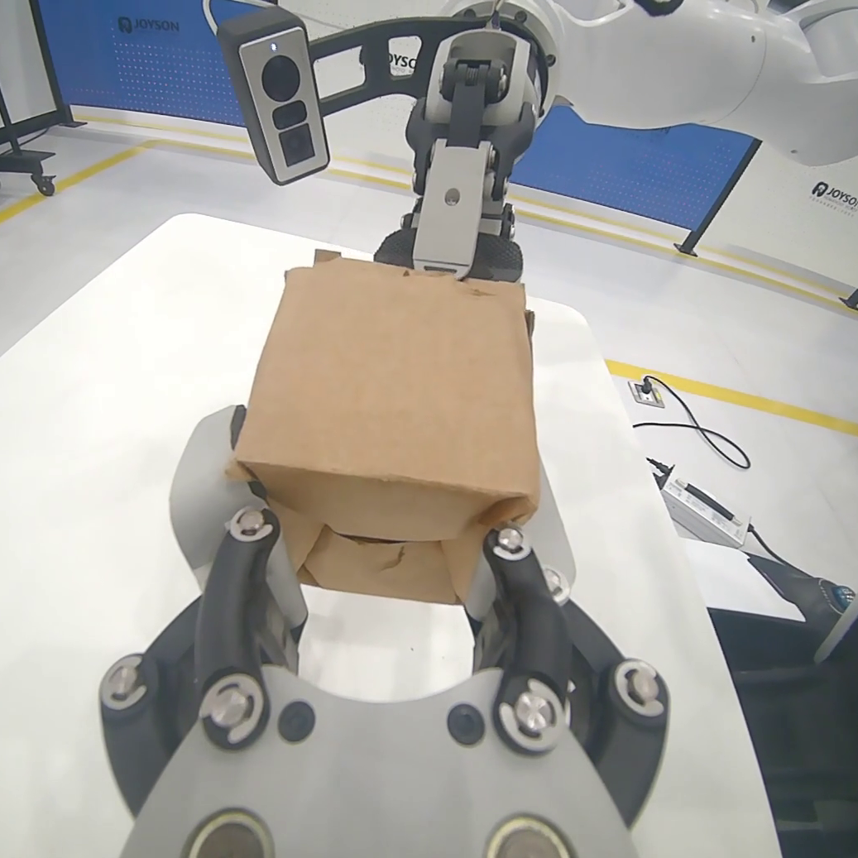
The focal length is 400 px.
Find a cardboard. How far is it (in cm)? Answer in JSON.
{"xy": [390, 429], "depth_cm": 9.7}
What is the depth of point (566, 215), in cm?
266.6
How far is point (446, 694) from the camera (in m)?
0.062
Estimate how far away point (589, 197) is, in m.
2.557
